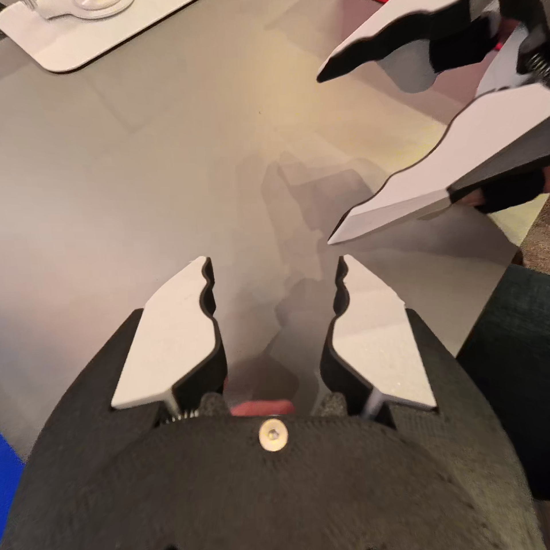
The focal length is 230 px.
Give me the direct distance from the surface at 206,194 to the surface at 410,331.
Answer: Somewhere around 18.3 cm.
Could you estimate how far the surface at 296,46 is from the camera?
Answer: Approximately 25.7 cm.
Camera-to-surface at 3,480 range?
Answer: It's 12.4 cm away.
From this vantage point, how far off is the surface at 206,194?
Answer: Looks like 19.9 cm.
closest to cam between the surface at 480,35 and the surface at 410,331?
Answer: The surface at 410,331 is closer.
